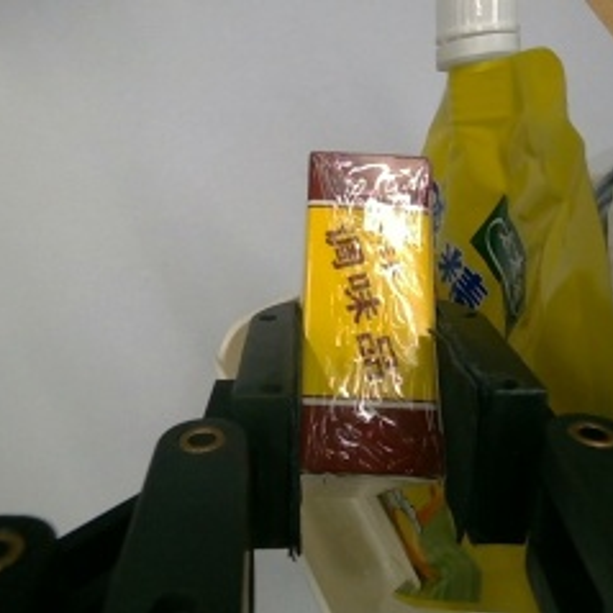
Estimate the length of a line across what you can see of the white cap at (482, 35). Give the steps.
Real size: about 1.9 cm
Edge pixels: (437, 35), (516, 35)
Apparent size = 516 - 437 = 79 px
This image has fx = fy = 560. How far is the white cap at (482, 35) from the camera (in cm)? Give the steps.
Depth = focal length * real size / apparent size = 560 * 1.9 / 79 = 13.5 cm
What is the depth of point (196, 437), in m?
0.071
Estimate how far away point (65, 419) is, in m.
0.282
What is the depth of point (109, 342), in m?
0.296
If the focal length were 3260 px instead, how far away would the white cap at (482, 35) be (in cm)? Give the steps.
Depth = focal length * real size / apparent size = 3260 * 1.9 / 79 = 78.4 cm
